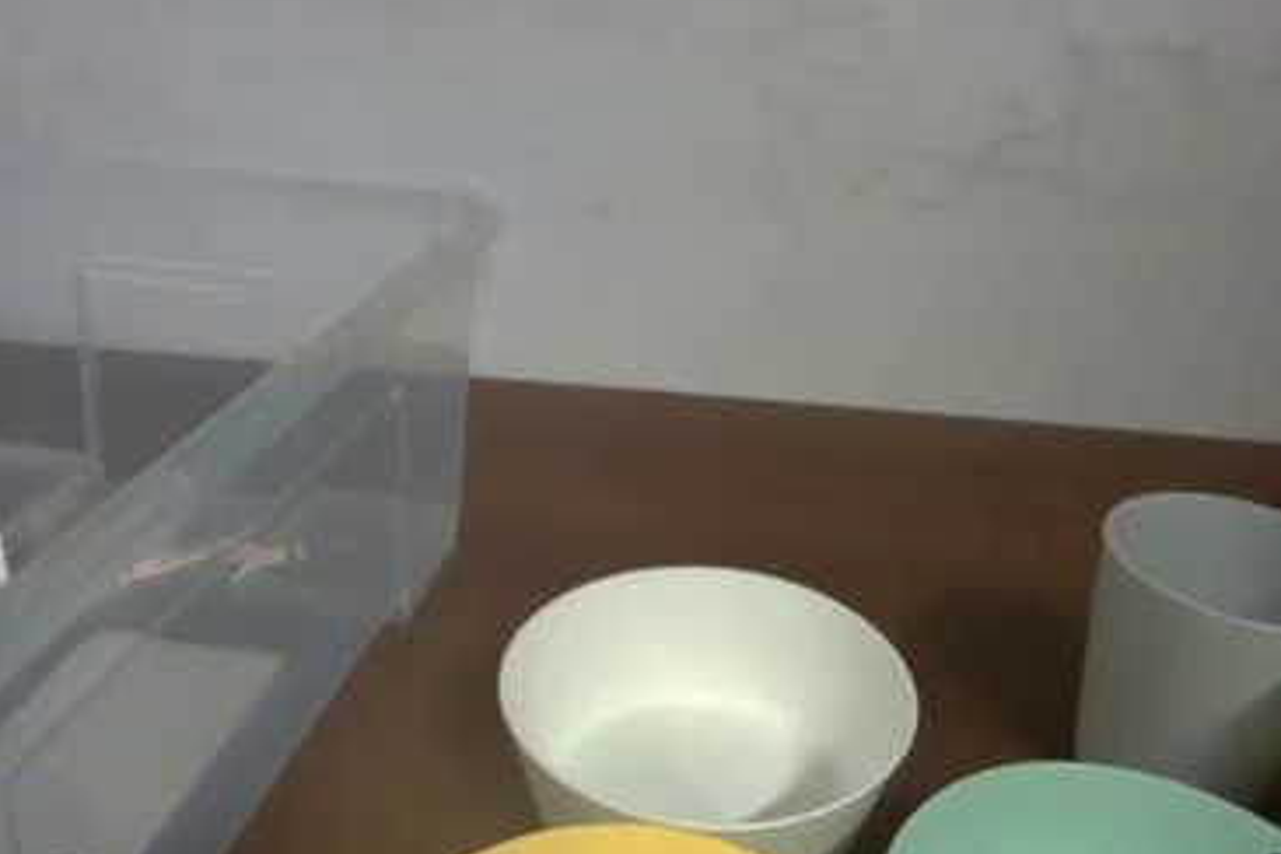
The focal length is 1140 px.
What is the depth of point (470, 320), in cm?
40.1
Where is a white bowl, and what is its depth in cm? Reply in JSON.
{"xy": [708, 694], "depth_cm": 38.0}
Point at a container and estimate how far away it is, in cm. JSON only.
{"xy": [8, 418], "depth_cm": 50.2}
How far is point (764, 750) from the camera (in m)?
0.365
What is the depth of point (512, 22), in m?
0.541
